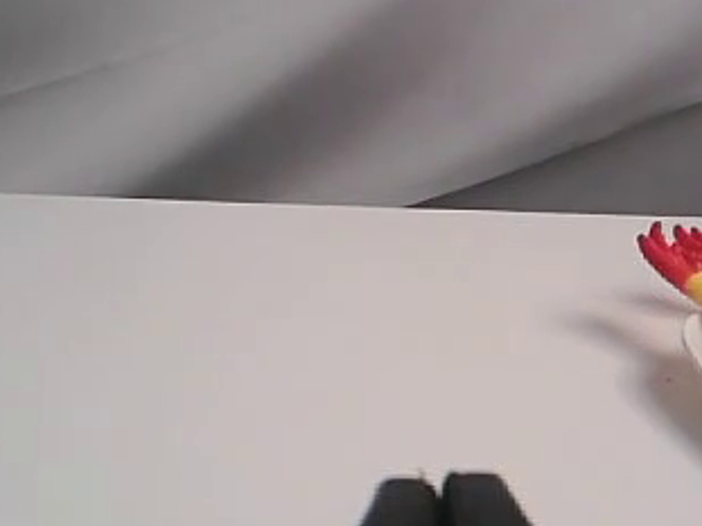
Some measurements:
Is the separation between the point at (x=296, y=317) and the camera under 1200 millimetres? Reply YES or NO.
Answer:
YES
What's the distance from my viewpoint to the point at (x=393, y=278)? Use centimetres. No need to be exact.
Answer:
60 centimetres, roughly.
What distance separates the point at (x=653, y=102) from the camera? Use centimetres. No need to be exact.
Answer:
85 centimetres from the camera.
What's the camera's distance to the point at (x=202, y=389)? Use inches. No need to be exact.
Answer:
20 inches or so.
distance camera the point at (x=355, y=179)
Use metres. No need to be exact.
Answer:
0.89 metres.
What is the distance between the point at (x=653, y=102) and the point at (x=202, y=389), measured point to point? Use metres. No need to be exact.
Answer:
Just about 0.49 metres.
